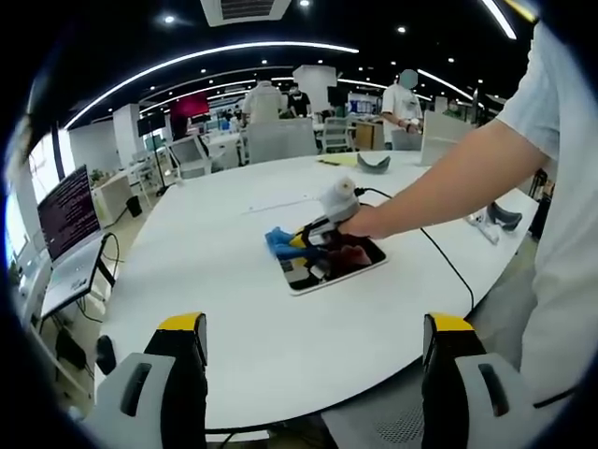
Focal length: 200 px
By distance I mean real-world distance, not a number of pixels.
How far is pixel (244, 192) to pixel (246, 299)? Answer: 54 cm
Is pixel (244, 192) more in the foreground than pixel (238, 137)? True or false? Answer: true
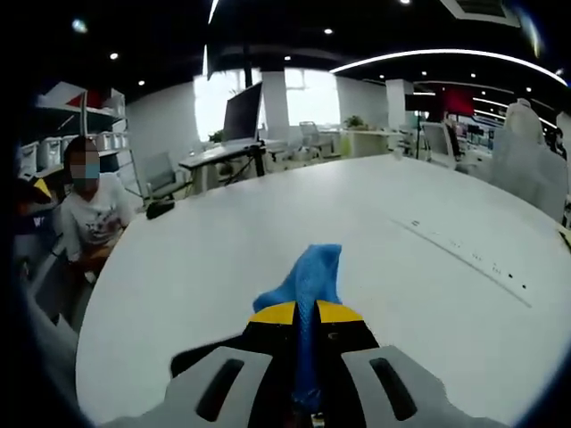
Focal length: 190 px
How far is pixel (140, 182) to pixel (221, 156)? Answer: 416 cm
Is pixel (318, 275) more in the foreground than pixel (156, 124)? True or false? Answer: true
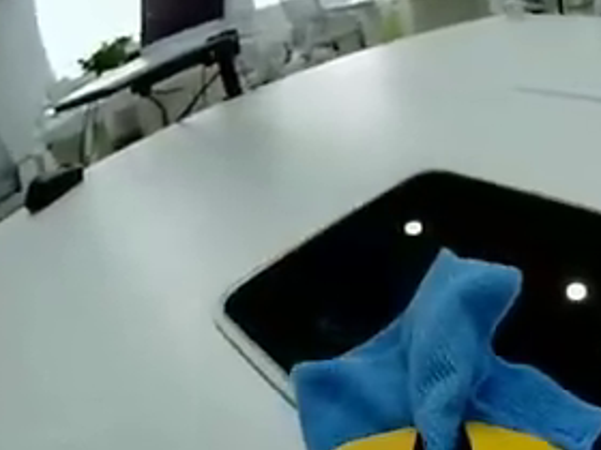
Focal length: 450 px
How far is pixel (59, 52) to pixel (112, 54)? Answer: 178 cm
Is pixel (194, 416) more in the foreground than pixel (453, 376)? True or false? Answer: false
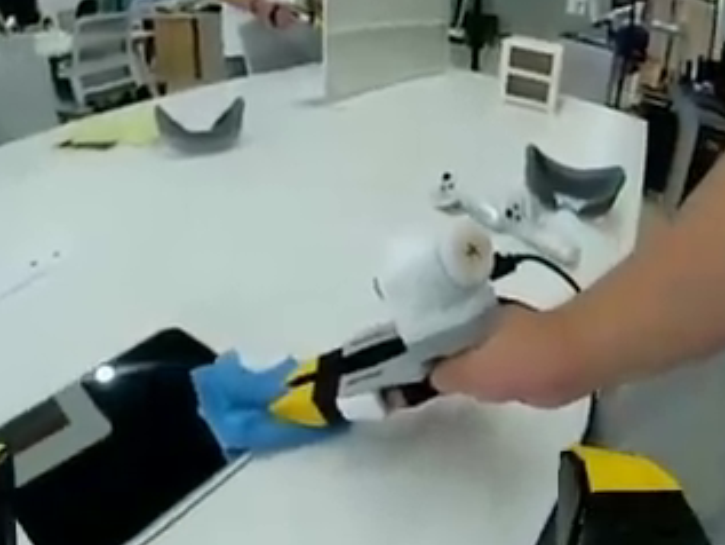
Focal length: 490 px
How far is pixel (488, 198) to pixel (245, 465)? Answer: 52 cm
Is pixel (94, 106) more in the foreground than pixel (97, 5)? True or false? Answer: true
